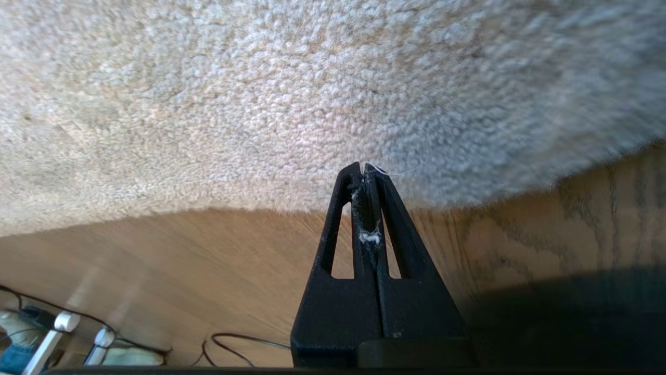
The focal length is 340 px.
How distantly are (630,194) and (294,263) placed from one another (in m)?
0.27

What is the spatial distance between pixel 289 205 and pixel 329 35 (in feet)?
0.41

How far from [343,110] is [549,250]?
198mm

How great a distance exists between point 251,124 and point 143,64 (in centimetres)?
5.7

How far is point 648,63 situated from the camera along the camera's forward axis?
0.11 meters

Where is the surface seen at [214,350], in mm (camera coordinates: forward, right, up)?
(826, -294, -384)

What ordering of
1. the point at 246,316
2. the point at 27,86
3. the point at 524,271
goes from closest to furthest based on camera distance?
the point at 27,86
the point at 524,271
the point at 246,316

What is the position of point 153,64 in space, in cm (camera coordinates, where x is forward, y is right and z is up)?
(16.2, -8.7, 6.2)

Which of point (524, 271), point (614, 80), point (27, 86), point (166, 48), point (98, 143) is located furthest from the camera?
point (524, 271)

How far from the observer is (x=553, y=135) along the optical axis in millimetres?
140

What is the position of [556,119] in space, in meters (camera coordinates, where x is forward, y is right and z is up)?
(0.134, 0.089, 0.029)

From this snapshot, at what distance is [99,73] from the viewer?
0.17m

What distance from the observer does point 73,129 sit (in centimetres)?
21.8

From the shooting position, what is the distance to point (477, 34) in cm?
11.7

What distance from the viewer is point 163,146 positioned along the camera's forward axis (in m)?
0.21

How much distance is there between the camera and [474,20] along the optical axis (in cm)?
11.4

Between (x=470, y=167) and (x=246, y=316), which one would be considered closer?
(x=470, y=167)

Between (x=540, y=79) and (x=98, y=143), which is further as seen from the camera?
(x=98, y=143)

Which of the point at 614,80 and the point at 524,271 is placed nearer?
the point at 614,80

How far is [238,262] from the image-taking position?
37.6 cm

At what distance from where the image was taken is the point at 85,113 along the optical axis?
0.20m

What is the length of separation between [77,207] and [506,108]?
36.6cm

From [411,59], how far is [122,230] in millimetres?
367
